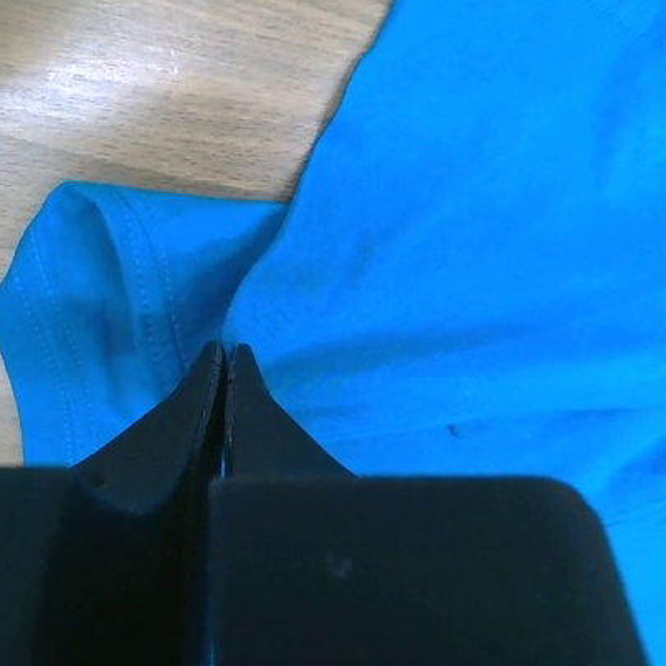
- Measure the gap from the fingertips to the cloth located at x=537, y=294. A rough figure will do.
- approximately 11 cm
